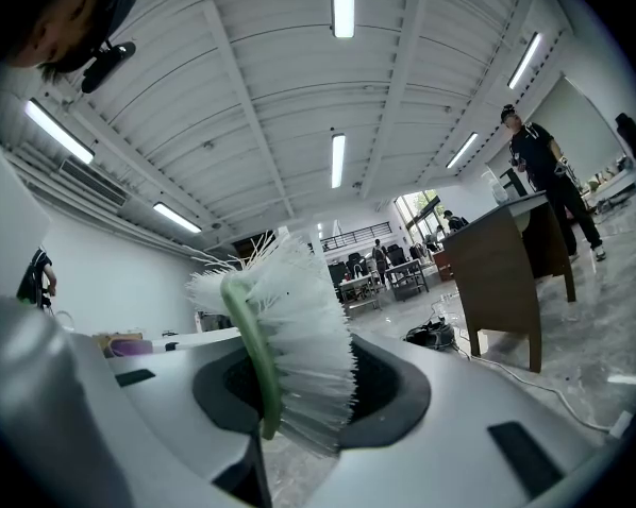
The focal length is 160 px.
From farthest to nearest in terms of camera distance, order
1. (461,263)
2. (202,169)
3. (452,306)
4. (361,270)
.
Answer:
(361,270) > (202,169) > (452,306) > (461,263)

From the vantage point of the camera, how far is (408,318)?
1984 mm

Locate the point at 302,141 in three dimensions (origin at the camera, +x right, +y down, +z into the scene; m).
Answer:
(-0.230, -1.723, 2.156)

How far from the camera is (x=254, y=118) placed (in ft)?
4.771

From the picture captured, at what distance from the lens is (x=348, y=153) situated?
8.599 ft

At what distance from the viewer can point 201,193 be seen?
2.350 meters

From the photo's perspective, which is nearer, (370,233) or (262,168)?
(262,168)

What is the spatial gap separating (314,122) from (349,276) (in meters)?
3.132

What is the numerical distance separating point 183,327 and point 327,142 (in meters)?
4.456

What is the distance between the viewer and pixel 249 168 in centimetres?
228.4

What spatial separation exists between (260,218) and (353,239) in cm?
282.6

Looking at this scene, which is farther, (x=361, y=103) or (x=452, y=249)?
(x=361, y=103)

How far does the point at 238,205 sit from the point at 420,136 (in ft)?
13.039

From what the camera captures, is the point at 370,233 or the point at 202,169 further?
the point at 370,233

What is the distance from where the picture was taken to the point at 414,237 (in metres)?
4.890

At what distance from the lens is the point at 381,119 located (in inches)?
79.59

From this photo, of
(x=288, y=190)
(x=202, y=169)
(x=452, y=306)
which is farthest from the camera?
(x=288, y=190)

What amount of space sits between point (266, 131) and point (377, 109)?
167.2 cm

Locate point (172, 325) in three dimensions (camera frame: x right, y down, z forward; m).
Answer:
(-2.844, 1.436, 2.357)

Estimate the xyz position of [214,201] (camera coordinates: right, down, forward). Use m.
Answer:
(-1.960, -0.993, 2.635)

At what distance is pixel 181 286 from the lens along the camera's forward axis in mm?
2864

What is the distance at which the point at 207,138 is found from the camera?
1.565 metres

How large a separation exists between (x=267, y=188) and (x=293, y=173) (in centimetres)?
56.6
